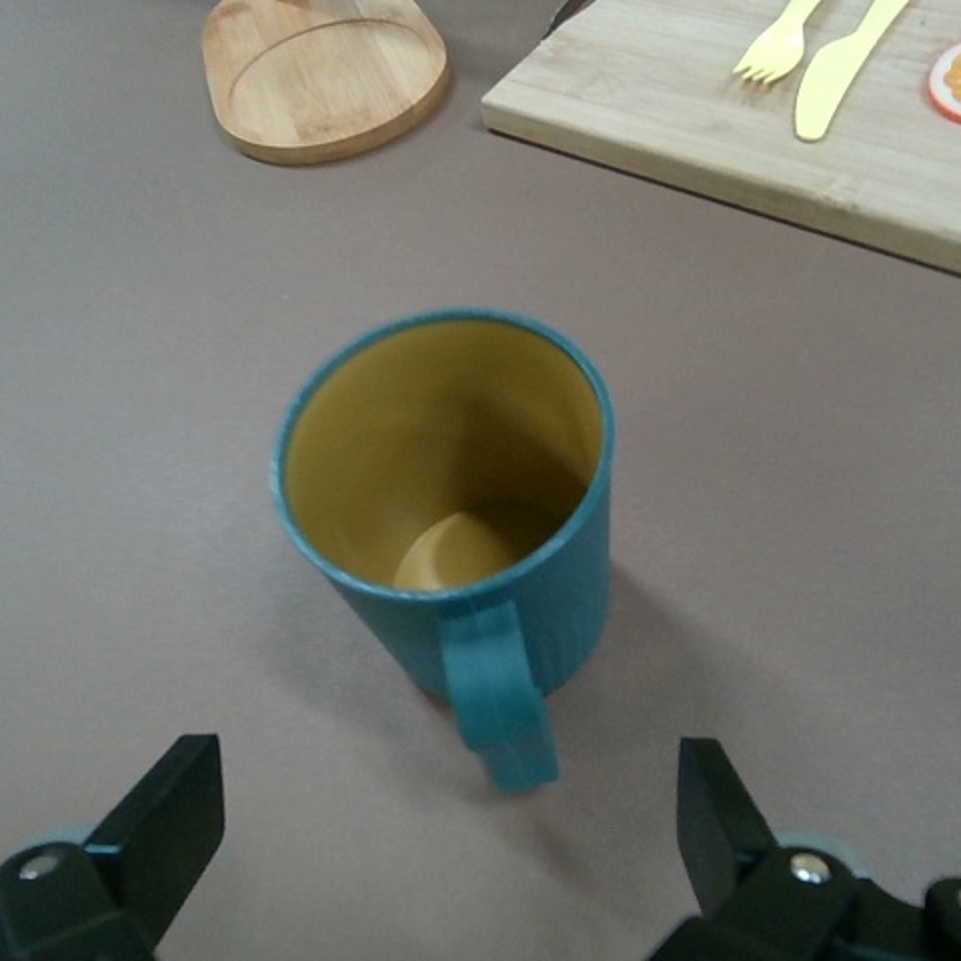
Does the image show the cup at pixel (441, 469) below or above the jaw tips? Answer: above
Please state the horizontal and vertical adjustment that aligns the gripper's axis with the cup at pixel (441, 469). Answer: left: 0.9 centimetres, then up: 6.0 centimetres
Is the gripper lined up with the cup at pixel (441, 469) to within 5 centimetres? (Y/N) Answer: N
